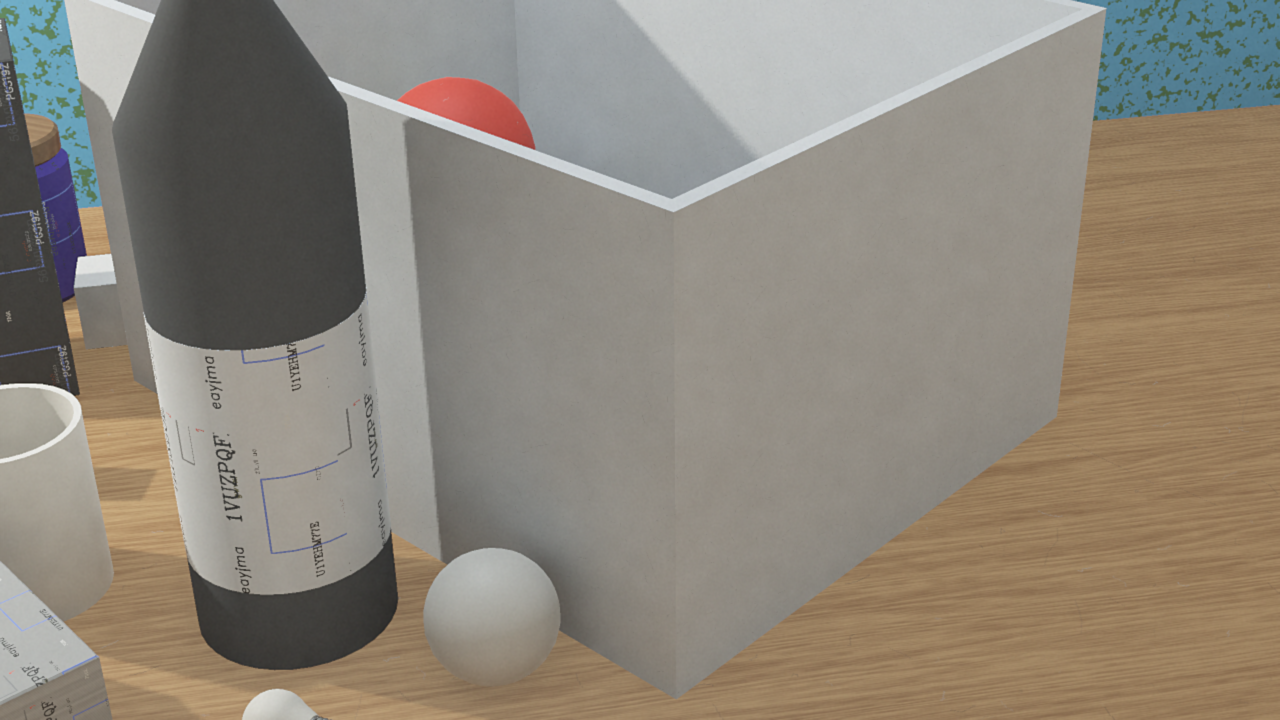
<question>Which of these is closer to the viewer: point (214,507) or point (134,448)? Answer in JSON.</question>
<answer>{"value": "point (214,507)"}</answer>
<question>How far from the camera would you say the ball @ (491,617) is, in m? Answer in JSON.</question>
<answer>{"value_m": 0.685}</answer>
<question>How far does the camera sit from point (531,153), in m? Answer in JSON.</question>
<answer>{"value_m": 0.650}</answer>
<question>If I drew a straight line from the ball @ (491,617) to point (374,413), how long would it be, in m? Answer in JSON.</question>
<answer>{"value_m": 0.099}</answer>
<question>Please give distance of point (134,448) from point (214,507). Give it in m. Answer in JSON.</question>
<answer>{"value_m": 0.213}</answer>
